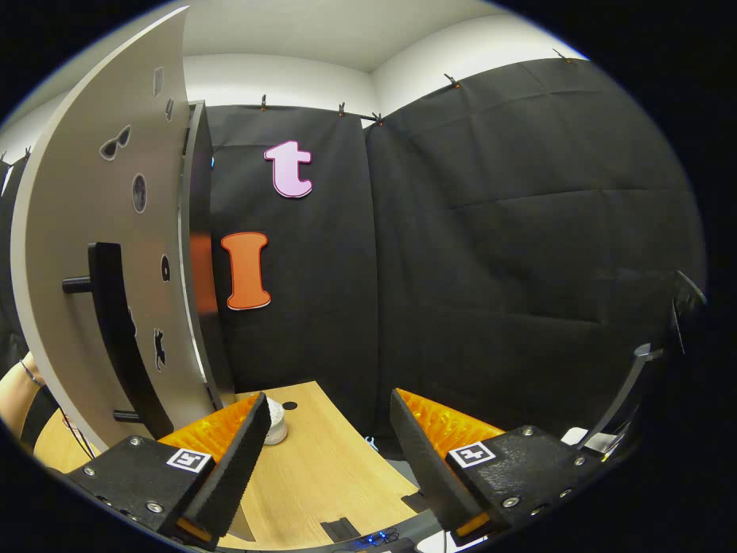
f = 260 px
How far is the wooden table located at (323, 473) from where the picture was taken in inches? 17.4
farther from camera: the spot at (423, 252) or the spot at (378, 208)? spot at (378, 208)
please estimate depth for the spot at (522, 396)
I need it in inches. 24.3
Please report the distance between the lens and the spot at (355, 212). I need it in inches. 43.1
